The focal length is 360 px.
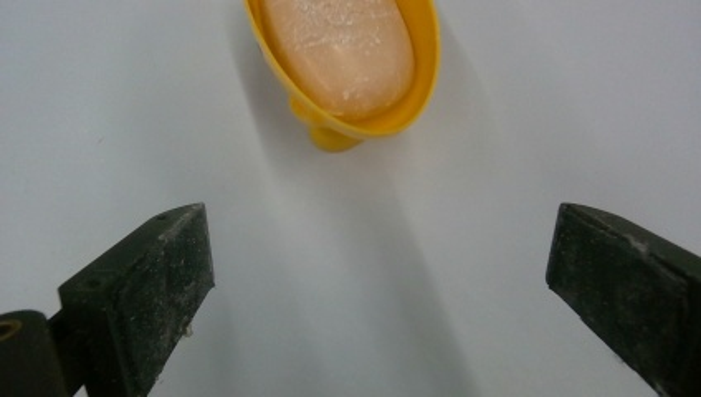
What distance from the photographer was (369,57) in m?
0.138

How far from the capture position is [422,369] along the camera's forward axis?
0.153m

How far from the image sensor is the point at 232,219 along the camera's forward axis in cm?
16.9

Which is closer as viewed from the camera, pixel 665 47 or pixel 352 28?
pixel 352 28

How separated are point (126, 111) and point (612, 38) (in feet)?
0.886

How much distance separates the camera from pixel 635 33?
206 millimetres

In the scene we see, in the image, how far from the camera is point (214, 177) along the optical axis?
0.574 ft

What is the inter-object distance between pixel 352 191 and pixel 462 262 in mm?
61

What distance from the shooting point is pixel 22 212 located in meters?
0.168

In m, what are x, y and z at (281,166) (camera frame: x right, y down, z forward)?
(-0.033, -0.016, 0.177)

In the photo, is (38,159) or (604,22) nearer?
(38,159)

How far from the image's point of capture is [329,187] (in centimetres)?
17.5

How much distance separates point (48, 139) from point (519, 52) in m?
0.252

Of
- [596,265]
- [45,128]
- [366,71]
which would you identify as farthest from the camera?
[45,128]

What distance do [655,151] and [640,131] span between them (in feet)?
0.041

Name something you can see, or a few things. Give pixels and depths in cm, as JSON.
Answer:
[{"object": "glossy yellow plastic dish", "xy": [417, 66], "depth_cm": 14.5}]

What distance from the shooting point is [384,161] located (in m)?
0.179

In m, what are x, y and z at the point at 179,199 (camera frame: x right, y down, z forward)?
(-0.082, 0.001, 0.172)
